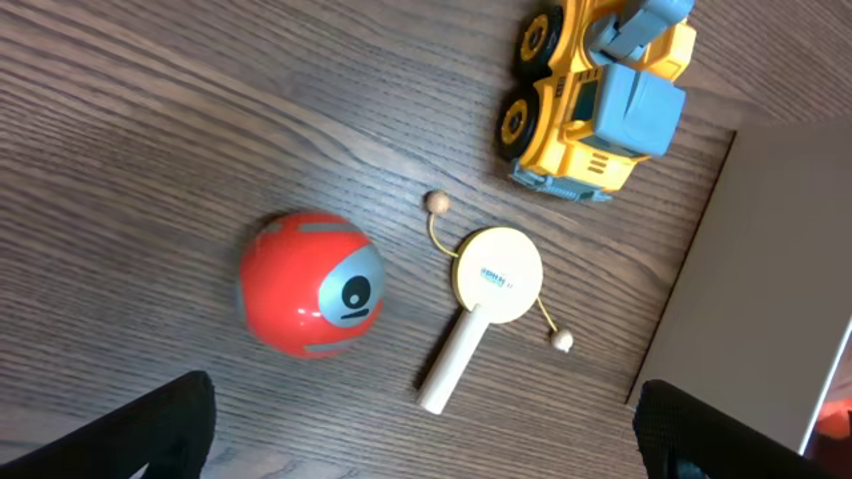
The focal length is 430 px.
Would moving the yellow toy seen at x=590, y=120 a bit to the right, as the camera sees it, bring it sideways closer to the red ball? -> no
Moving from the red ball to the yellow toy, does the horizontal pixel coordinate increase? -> yes
